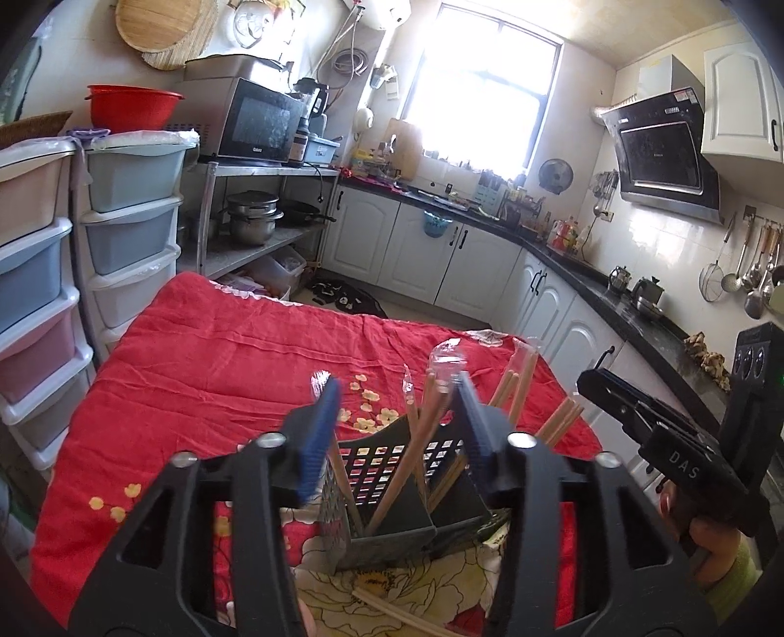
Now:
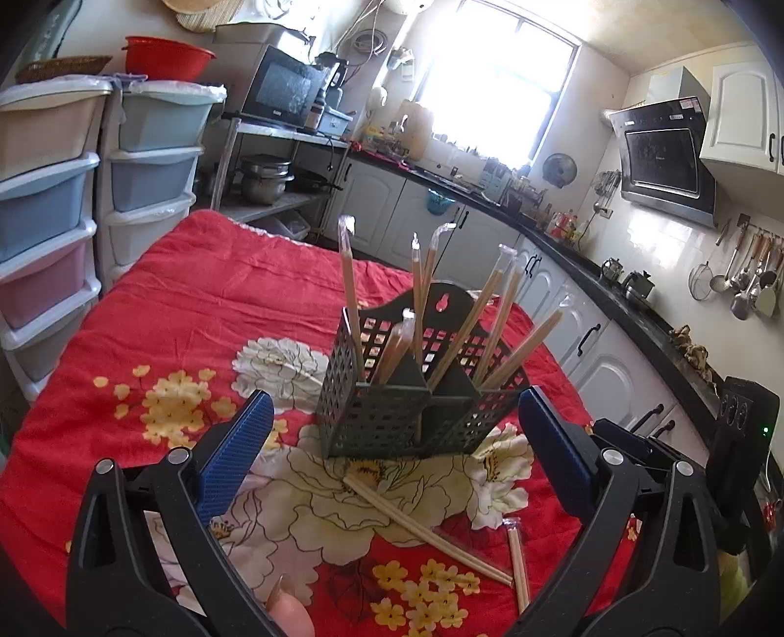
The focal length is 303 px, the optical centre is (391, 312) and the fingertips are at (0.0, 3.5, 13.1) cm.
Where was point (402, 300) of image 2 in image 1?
[396, 426]
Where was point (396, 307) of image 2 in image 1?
[390, 433]
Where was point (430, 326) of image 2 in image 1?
[433, 438]
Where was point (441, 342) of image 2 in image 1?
[447, 450]
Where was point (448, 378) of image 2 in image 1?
[457, 488]
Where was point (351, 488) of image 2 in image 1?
[360, 599]
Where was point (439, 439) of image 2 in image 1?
[450, 542]
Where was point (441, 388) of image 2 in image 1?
[449, 498]
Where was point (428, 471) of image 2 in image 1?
[439, 573]
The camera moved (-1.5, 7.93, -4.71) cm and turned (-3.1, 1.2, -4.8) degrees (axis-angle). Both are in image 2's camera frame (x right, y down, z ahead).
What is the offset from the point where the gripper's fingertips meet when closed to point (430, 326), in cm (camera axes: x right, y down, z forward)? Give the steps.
Same point in image 1: (433, 438)
Lens distortion: too large to triangulate
Estimated depth ≈ 27.8 cm
Right of the camera = (x - centre x) · depth / focal length = (430 - 391) · 27.8 / 303 = 3.6 cm
Down from the camera = (y - centre y) · depth / focal length = (326 - 312) · 27.8 / 303 = 1.3 cm
From the fingertips = (right, down, depth) - fingertips = (3.6, 1.3, 27.8) - (0.0, 3.5, 13.1) = (3.6, -2.2, 14.7) cm
Between the fingers? no
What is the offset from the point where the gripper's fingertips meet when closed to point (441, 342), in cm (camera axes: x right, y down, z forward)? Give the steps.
Same point in image 1: (447, 450)
Lens distortion: too large to triangulate
Estimated depth ≈ 29.3 cm
Right of the camera ≈ 5.0 cm
Down from the camera ≈ 2.9 cm
From the fingertips = (right, down, depth) - fingertips = (5.0, 2.9, 29.3) - (0.0, 3.5, 13.1) = (5.0, -0.6, 16.2) cm
Between the fingers? no
